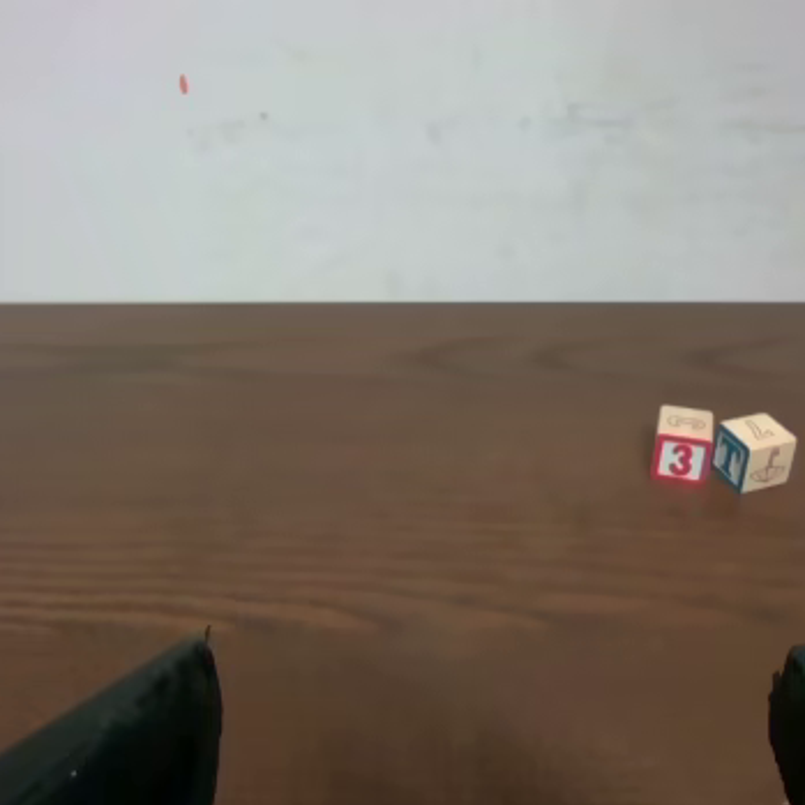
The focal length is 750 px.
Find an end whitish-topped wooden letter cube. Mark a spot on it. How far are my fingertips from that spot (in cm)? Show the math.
Where the fingertips would meet: pixel (492, 681), depth ≈ 9.5 cm
End whitish-topped wooden letter cube: pixel (686, 425), depth ≈ 40.4 cm
Ahead = object depth - fingertip depth = 40.4 - 9.5 = 30.9 cm
Right of the fingertips ≈ 10.1 cm
Down from the fingertips ≈ -2.9 cm
Total distance = √(ahead² + right² + down²) = √(30.9² + 10.1² + (-2.9)²) = 32.6 cm
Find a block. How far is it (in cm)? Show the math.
Pixel: (753, 441)
Edges: (713, 461), (794, 444)
Size in pixels = √((794 - 713)² + (461 - 444)²) = 83 px
Physical size ≈ 4.3 cm
Distance = focal length · physical size / size in pixels = 750 · 4.3 / 83 = 38.9 cm
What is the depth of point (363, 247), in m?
0.572
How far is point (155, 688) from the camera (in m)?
0.079
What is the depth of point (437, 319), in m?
0.588
